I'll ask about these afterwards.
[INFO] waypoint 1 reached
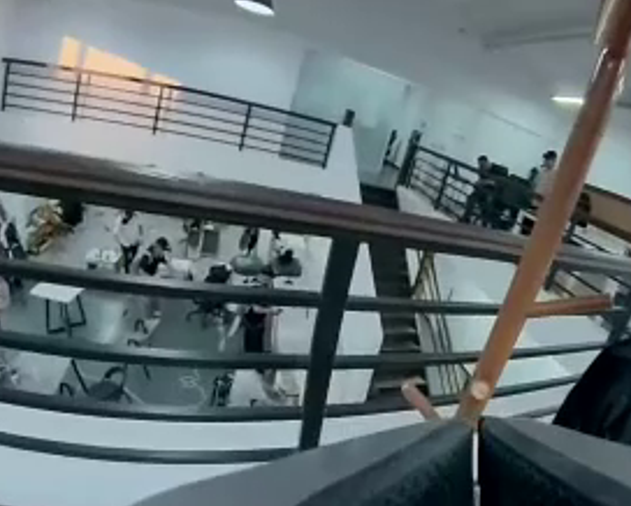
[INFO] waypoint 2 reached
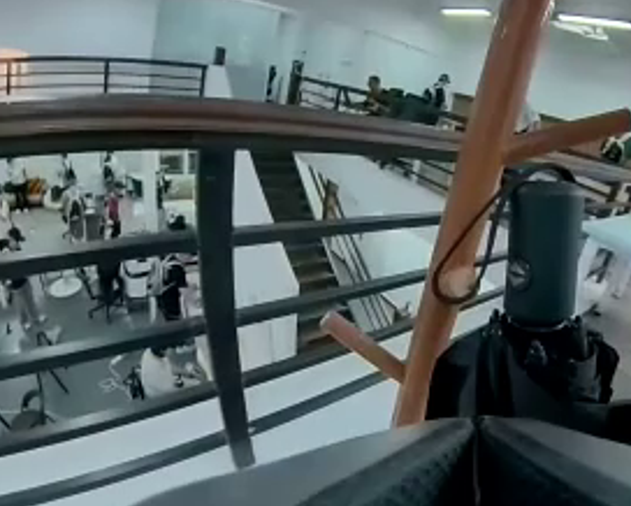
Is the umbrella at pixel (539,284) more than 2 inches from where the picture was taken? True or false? true
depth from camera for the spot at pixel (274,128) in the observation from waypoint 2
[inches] About 25.2 inches from the camera.
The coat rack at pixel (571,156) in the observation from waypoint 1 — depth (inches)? It's 10.5 inches away.
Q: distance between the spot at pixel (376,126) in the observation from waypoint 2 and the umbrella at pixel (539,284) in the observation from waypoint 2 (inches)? Just about 26.3 inches.
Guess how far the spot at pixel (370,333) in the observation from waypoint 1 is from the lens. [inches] 146.7 inches from the camera.
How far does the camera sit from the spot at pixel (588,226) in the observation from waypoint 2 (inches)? Around 48.5 inches.
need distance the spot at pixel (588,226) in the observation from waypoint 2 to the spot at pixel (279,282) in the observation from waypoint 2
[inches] approx 113.9 inches
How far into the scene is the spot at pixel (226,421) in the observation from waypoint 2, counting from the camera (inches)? I'd say 35.4 inches.
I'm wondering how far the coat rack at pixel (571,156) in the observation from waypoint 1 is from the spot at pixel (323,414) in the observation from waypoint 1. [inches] I'd say 38.5 inches.
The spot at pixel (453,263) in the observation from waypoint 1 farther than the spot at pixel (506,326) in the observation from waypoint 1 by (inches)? Around 195.7 inches deeper.
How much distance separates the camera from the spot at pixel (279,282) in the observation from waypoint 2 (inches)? 143.7 inches, roughly.
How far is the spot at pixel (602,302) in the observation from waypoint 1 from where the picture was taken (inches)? Depth: 11.4 inches.
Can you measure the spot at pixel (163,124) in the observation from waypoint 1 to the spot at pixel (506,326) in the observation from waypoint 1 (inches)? 271.6 inches or so.
